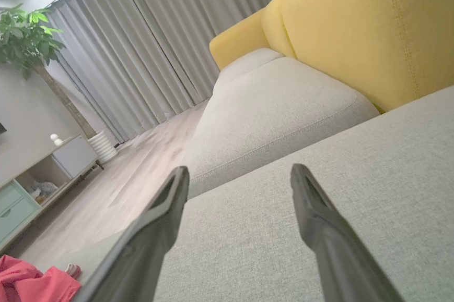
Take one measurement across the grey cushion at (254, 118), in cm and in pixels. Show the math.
Real size ≈ 49.4 cm
Endpoints: (187, 149), (339, 81)
Apparent size = √((339 - 187)² + (149 - 81)²) = 167 px
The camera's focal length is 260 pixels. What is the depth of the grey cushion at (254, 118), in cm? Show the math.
Distance from the camera = focal length × real size / apparent size = 260 × 49.4 / 167 = 76.9 cm
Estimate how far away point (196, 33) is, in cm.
339.5
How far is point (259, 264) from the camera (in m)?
0.258
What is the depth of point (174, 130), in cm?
294.9
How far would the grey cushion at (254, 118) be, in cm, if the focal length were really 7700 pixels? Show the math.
Distance from the camera = focal length × real size / apparent size = 7700 × 49.4 / 167 = 2277.7 cm
